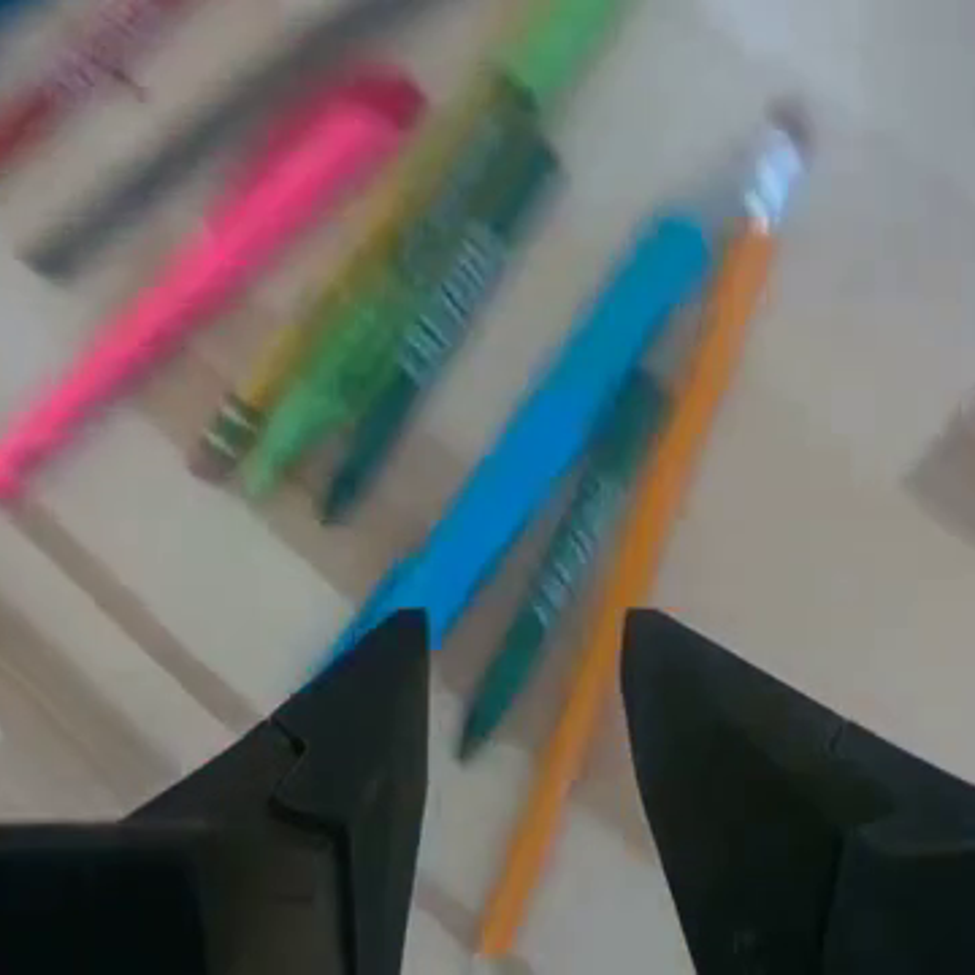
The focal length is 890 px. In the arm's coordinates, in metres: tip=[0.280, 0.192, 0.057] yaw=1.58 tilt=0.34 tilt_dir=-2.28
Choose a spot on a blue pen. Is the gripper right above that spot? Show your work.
Blue pen: pixel (431, 583)
Spot straight below the gripper: (586, 539)
Gap right in the image ≈ -0.030 m
Gap up in the image ≈ -0.009 m
Image right, in the arm's axes = (cos(yaw), sin(yaw)) = (cos(1.58), sin(1.58)) = (-0.009, 1.000)
Image up, in the arm's axes = (-sin(yaw), cos(yaw)) = (-1.000, -0.009)
Move = gap right × image right + gap up × image up = -0.030 × (-0.009, 1.000) + (-0.009) × (-1.000, -0.009) = (0.009, -0.030) m
Target = tip + move = (0.280, 0.192) + (0.009, -0.030) = (0.289, 0.162) m
Distance to move = √(0.009² + (-0.030)²) = 0.031 m
Lined up (within 0.02 m)? 0.031 ≥ 0.02, so no
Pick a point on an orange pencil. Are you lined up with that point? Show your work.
Orange pencil: pixel (667, 475)
Spot straight below the gripper: (586, 539)
Gap right in the image ≈ 0.015 m
Gap up in the image ≈ 0.014 m
Image right, in the arm's axes = (cos(yaw), sin(yaw)) = (cos(1.58), sin(1.58)) = (-0.009, 1.000)
Image up, in the arm's axes = (-sin(yaw), cos(yaw)) = (-1.000, -0.009)
Move = gap right × image right + gap up × image up = 0.015 × (-0.009, 1.000) + 0.014 × (-1.000, -0.009) = (-0.014, 0.015) m
Target = tip + move = (0.280, 0.192) + (-0.014, 0.015) = (0.266, 0.207) m
Distance to move = √((-0.014)² + 0.015²) = 0.021 m
Lined up (within 0.02 m)? 0.021 ≥ 0.02, so no
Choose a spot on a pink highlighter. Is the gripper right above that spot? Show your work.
Pink highlighter: pixel (337, 139)
Spot straight below the gripper: (586, 539)
Gap right in the image ≈ -0.051 m
Gap up in the image ≈ 0.078 m
Image right, in the arm's axes = (cos(yaw), sin(yaw)) = (cos(1.58), sin(1.58)) = (-0.009, 1.000)
Image up, in the arm's axes = (-sin(yaw), cos(yaw)) = (-1.000, -0.009)
Move = gap right × image right + gap up × image up = -0.051 × (-0.009, 1.000) + 0.078 × (-1.000, -0.009) = (-0.078, -0.052) m
Target = tip + move = (0.280, 0.192) + (-0.078, -0.052) = (0.202, 0.140) m
Distance to move = √((-0.078)² + (-0.052)²) = 0.094 m
Lined up (within 0.02 m)? 0.094 ≥ 0.02, so no
